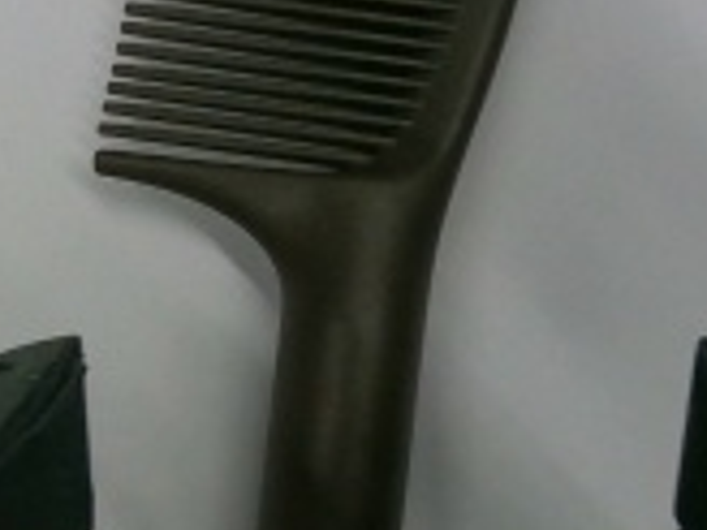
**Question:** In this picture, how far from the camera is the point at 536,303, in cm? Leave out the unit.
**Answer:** 13.6

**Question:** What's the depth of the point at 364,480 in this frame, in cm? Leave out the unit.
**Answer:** 11.6

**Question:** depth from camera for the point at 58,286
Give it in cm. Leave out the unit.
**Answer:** 12.5

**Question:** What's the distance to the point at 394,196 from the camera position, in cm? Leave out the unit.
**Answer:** 12.1

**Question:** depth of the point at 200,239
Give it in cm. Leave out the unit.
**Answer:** 12.8

